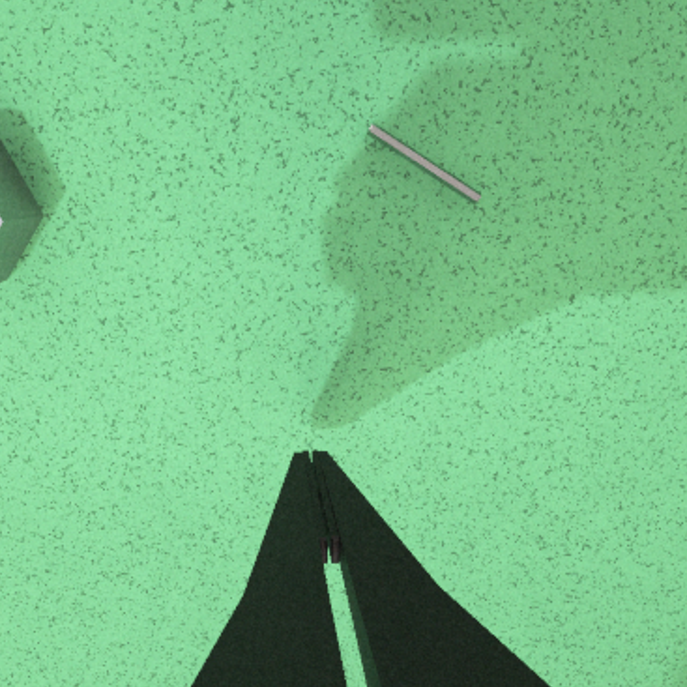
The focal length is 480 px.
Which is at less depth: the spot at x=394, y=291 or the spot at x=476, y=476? The spot at x=394, y=291.
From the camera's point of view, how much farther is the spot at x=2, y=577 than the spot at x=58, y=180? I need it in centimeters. 3.9cm.
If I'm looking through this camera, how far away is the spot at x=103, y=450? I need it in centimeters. 14.5cm.
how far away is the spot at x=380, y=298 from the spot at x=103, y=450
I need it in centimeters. 9.7cm.
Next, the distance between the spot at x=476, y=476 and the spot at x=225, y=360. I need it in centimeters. 8.7cm.
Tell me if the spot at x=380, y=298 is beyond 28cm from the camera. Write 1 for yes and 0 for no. 0
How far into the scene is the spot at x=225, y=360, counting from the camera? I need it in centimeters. 14.0cm.
